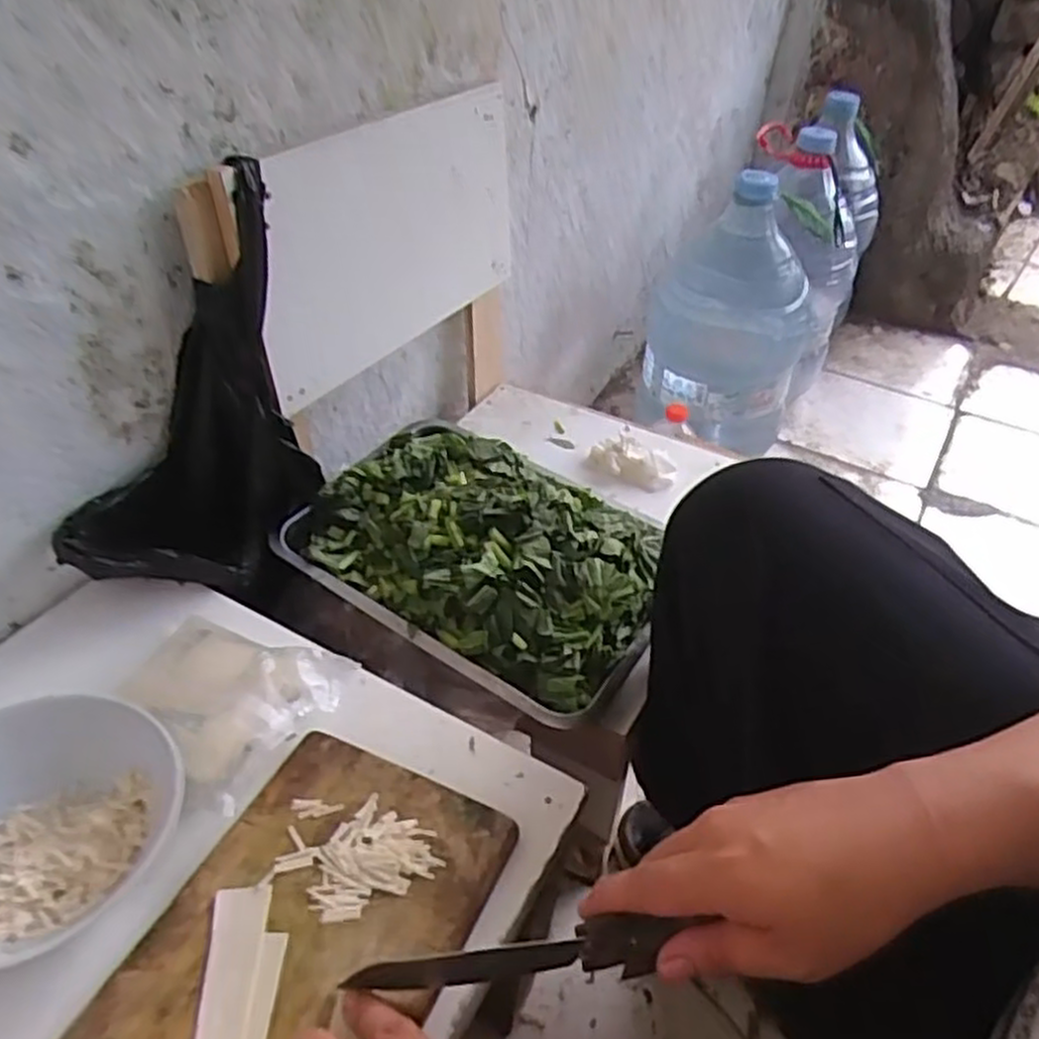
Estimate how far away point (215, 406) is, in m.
0.598
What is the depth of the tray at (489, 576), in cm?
72.6
